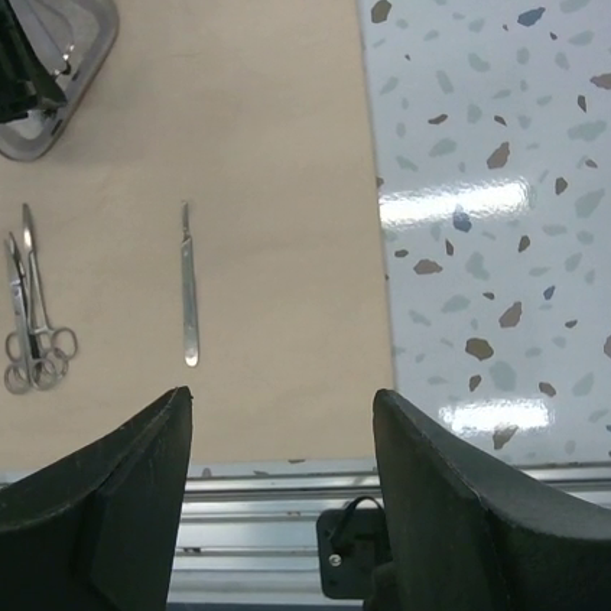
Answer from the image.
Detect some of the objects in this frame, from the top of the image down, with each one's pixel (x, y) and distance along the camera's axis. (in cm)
1. metal surgical scissors: [61, 343]; 49.9 cm
2. metal surgical scissors: [33, 367]; 50.3 cm

